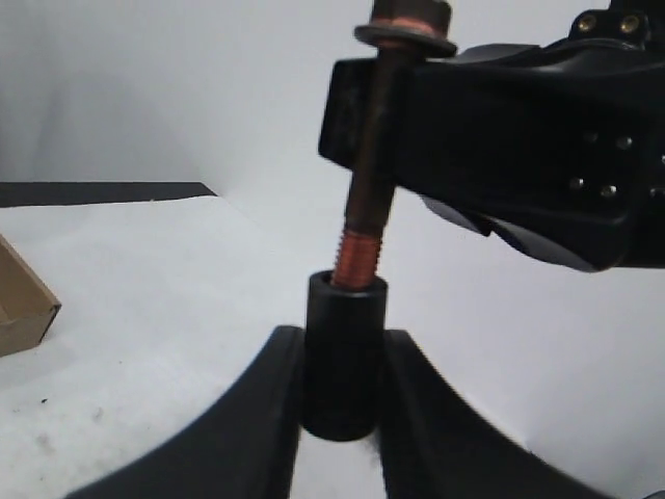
Question: For the rusty copper-coloured bolt at 371,178 and the spot at pixel 258,122, which is farther from the camera?
Answer: The spot at pixel 258,122.

Question: I'd like to know the distance between the spot at pixel 36,35 and the rusty copper-coloured bolt at 371,178. Use inches. A rough figure will do.
Answer: 46 in.

Question: Which has the larger depth value, the spot at pixel 36,35 or the black sleeve at 344,352?
Answer: The spot at pixel 36,35.

Question: Give me the depth of the spot at pixel 65,87. Use inches. A rough figure will do.
Answer: 40 in.

